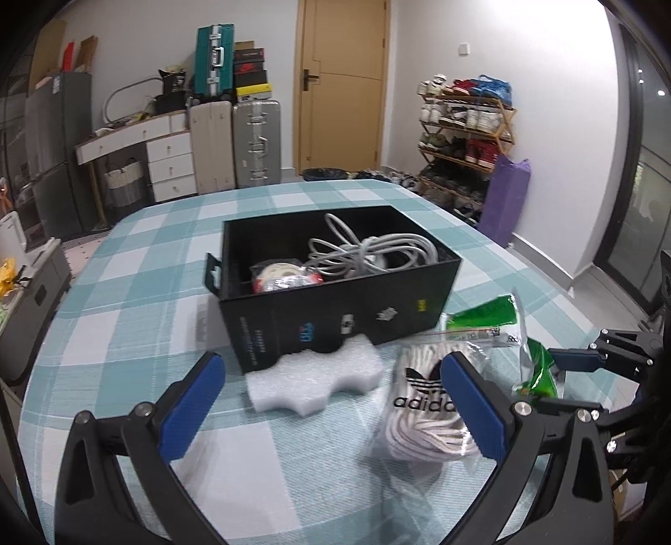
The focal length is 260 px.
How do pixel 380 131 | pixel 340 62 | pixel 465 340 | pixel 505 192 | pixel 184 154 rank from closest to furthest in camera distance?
pixel 465 340 → pixel 505 192 → pixel 184 154 → pixel 340 62 → pixel 380 131

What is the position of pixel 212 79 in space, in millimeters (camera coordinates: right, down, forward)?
(-819, -1349, 1201)

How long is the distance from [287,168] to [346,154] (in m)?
0.610

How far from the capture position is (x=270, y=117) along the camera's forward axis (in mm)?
1487

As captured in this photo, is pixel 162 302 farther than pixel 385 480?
Yes

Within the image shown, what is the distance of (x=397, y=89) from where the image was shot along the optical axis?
197.3 cm

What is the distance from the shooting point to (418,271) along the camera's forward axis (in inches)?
6.73

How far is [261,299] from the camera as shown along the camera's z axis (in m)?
0.139

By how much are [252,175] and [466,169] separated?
1504mm

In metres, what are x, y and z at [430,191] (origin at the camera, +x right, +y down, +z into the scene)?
(0.728, -0.657, 1.775)

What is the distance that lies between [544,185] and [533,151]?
0.205 m

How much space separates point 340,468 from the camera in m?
0.122

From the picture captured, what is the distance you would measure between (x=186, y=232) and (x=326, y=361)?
0.326m

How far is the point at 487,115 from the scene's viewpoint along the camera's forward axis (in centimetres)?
100.9

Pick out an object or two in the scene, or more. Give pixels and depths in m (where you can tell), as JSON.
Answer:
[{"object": "white foam block", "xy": [318, 377], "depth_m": 0.153}, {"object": "shoe rack", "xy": [465, 134]}, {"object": "door", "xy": [339, 84], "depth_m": 1.885}, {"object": "table", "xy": [167, 268], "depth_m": 0.277}, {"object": "grey cable coil", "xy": [369, 252]}, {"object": "black box", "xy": [335, 310], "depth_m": 0.164}]

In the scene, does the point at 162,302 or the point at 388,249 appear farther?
the point at 162,302

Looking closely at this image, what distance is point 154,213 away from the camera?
17.14 inches

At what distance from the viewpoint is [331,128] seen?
2.141 metres
